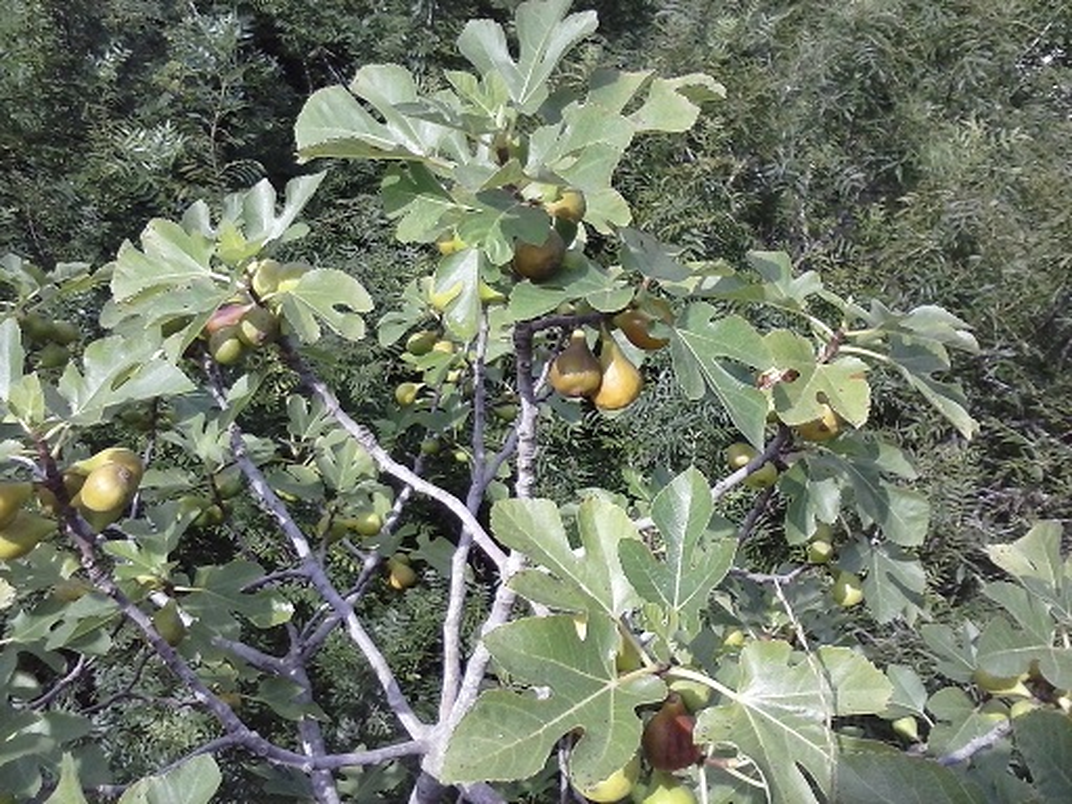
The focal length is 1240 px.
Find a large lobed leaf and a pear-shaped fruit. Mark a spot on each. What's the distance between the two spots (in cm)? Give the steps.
Large lobed leaf: at (555, 710), depth ≈ 83.6 cm
Pear-shaped fruit: at (616, 377), depth ≈ 109.5 cm
Offset in the image plane ≈ 23.6 cm
Depth offset = 109.5 - 83.6 = 25.9 cm
Distance = sqrt(offset in the image plane^2 + depth offset^2) = sqrt(23.6^2 + 25.9^2) = 35.0 cm
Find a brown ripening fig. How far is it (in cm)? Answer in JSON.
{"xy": [671, 738], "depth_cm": 89.5}
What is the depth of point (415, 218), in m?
1.02
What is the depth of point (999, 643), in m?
1.18
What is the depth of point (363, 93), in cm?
107.5
